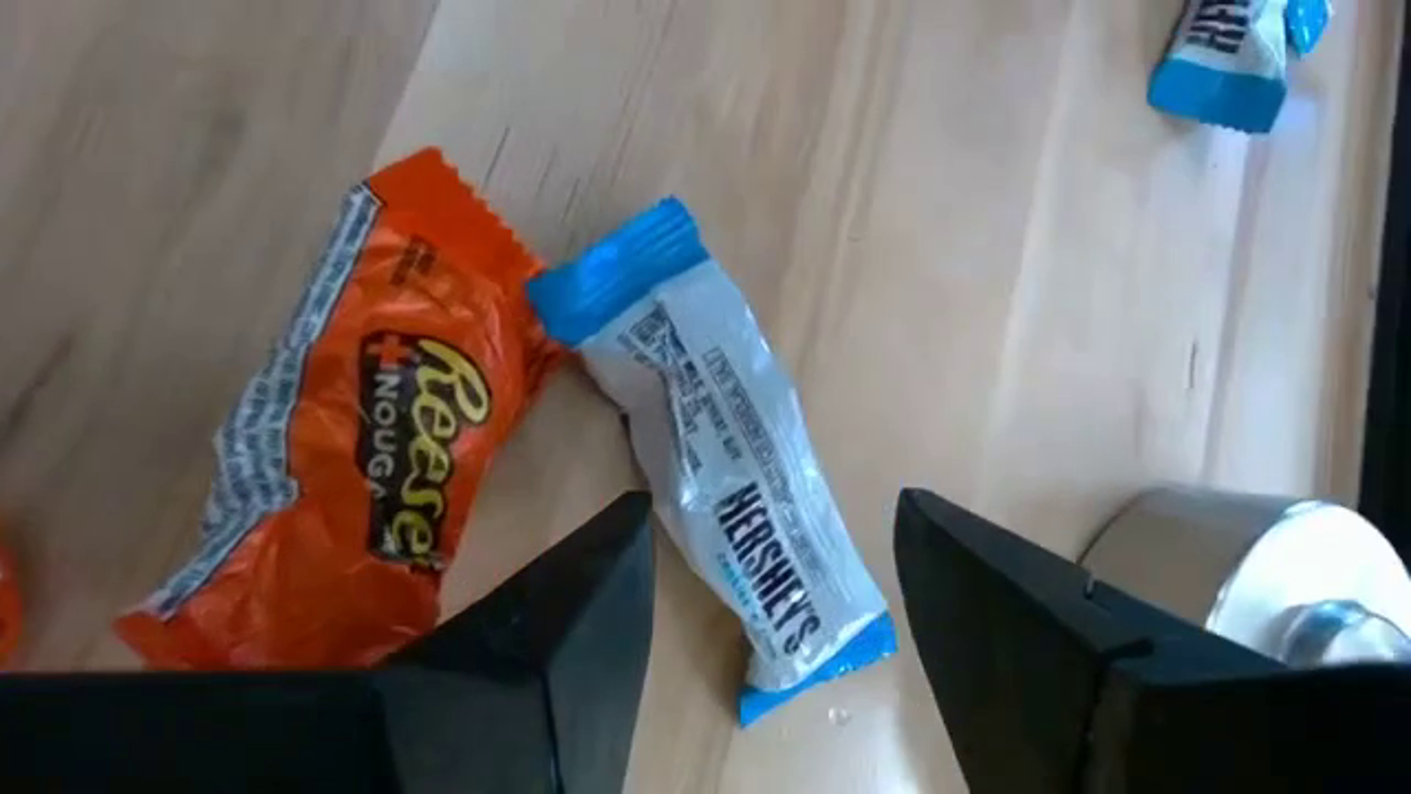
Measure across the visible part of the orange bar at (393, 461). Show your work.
Real span ≈ 3.0 cm
Opposite edges: (249, 384), (472, 504)
Span in the image = √((472 − 249)² + (504 − 384)²) = 253 px
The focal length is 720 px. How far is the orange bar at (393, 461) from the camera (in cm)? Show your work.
Depth = focal length × real span / span in the image = 720 × 3.0 / 253 = 8.5 cm
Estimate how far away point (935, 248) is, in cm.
16.0
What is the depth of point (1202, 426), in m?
0.208
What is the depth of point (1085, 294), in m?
0.185
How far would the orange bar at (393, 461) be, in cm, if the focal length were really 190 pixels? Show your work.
Depth = focal length × real span / span in the image = 190 × 3.0 / 253 = 2.3 cm
